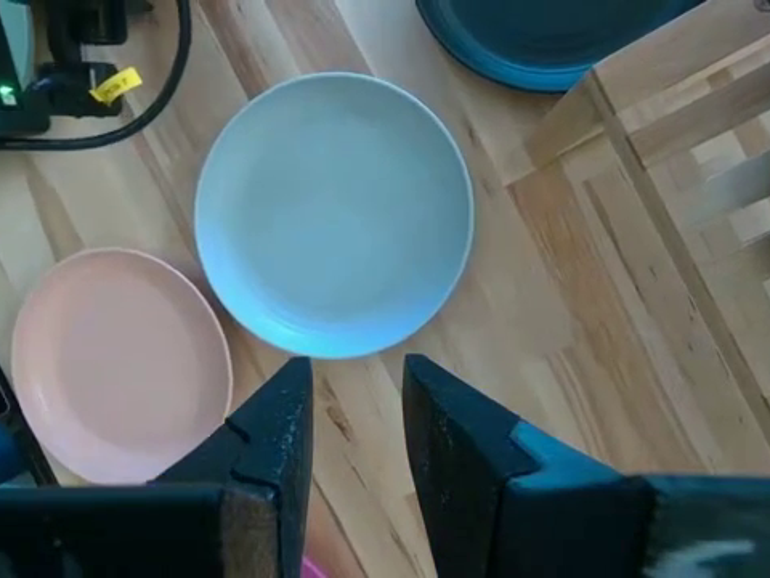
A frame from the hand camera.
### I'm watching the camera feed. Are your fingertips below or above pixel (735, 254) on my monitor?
below

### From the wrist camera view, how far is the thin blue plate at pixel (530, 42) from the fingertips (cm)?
32.2 cm

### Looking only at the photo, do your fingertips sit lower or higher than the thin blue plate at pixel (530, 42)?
lower

